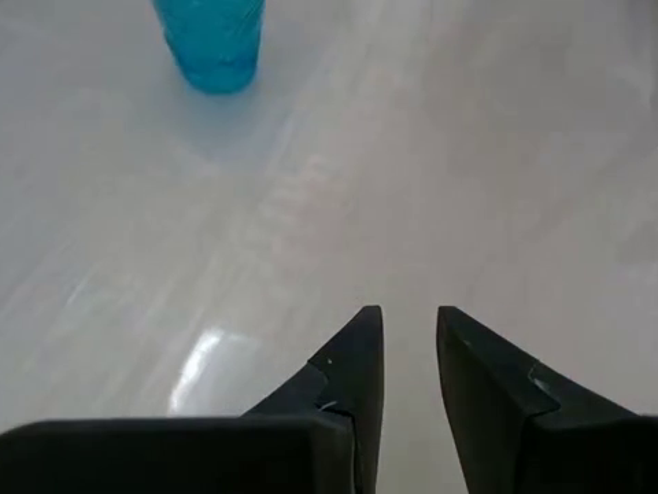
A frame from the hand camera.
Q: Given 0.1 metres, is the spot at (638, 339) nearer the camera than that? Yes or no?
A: No
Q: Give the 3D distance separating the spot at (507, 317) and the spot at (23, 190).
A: Approx. 306 millimetres
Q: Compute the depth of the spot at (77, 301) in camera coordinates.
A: Approx. 256 millimetres
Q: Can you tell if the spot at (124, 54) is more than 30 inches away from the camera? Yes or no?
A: No
